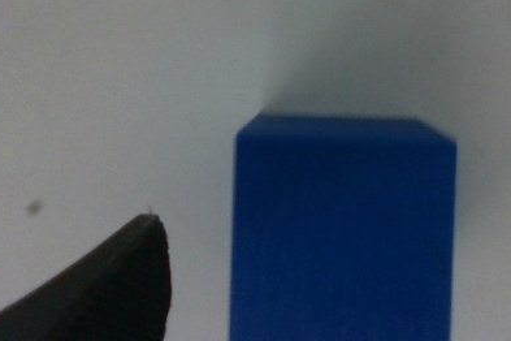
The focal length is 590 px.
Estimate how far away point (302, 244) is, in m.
0.125
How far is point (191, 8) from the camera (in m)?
0.171
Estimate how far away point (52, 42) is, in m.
0.171
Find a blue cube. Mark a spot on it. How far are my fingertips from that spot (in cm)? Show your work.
Where the fingertips would meet: at (342, 268), depth ≈ 11.9 cm
Blue cube: at (345, 224), depth ≈ 12.5 cm
Forward = object depth - fingertip depth = 12.5 - 11.9 = 0.6 cm
Right of the fingertips ≈ 0.1 cm
Down from the fingertips ≈ -0.8 cm
Distance = sqrt(forward^2 + right^2 + down^2) = sqrt(0.6^2 + 0.1^2 + (-0.8)^2) = 1.0 cm
